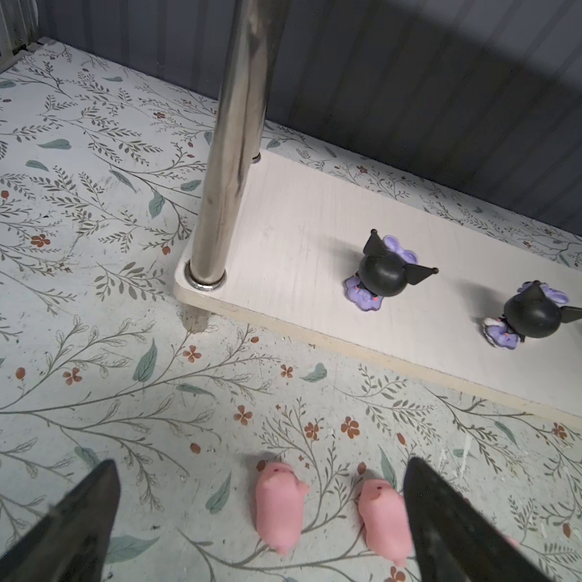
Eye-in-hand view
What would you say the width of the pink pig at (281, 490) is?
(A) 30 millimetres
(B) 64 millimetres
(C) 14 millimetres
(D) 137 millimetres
(A)
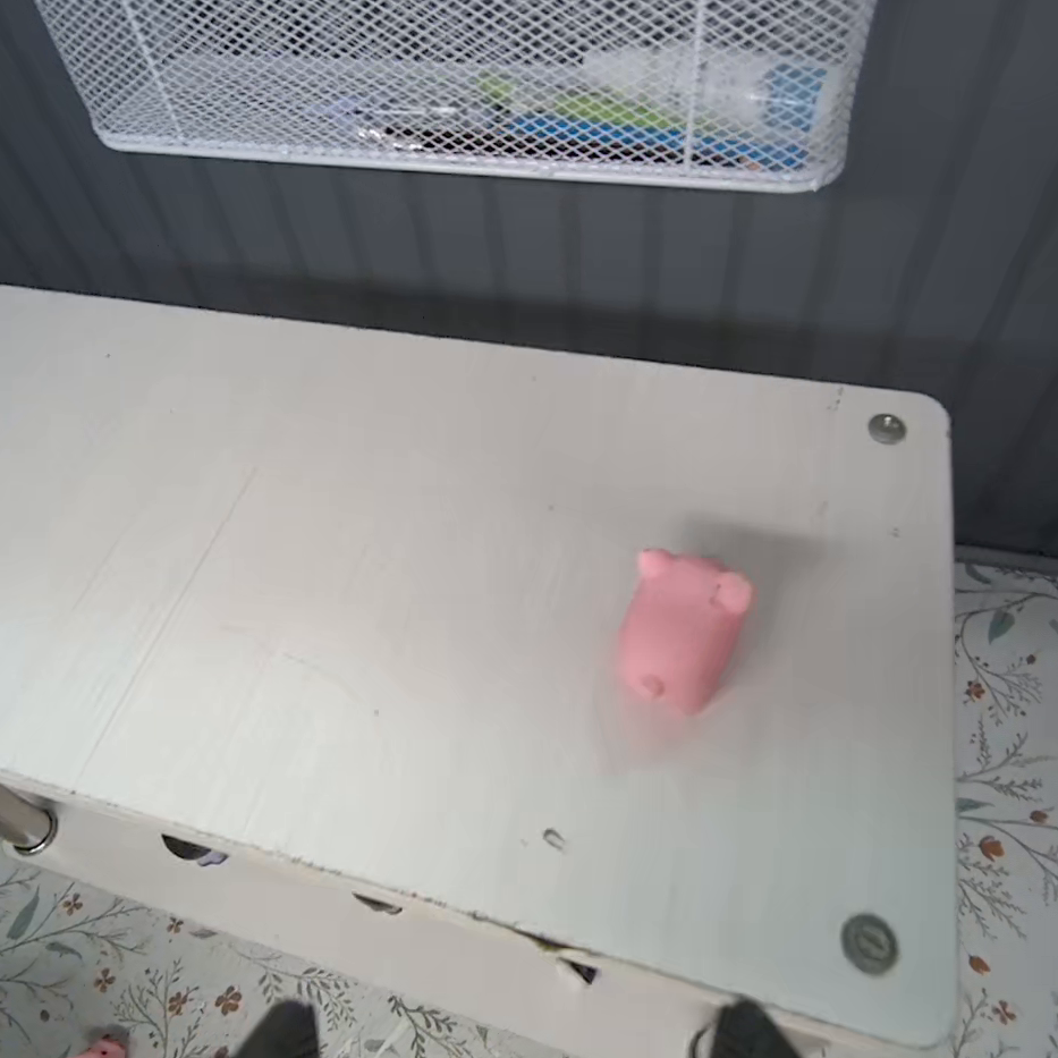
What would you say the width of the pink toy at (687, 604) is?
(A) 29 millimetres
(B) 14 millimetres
(A)
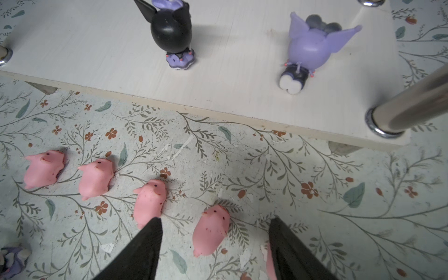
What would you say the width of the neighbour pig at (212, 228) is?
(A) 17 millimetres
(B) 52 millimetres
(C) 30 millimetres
(C)
